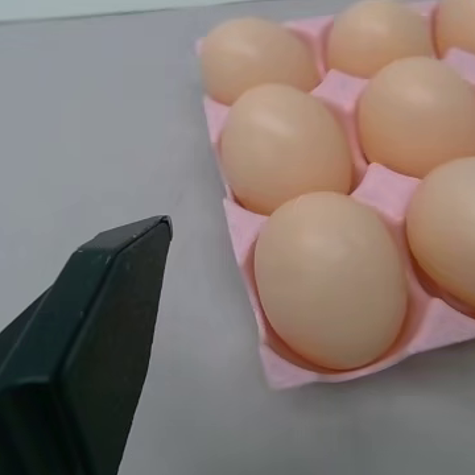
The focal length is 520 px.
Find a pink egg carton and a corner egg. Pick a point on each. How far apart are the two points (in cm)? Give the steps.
Pink egg carton: at (440, 321), depth ≈ 12.9 cm
Corner egg: at (284, 147), depth ≈ 14.9 cm
Difference in the image plane ≈ 6.0 cm
Depth difference = 14.9 - 12.9 = 2.0 cm
Total distance = sqrt(difference in the image plane^2 + depth difference^2) = sqrt(6.0^2 + 2.0^2) = 6.3 cm
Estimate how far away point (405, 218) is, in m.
0.14
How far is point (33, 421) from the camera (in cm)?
6.1
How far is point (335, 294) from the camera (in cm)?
12.7
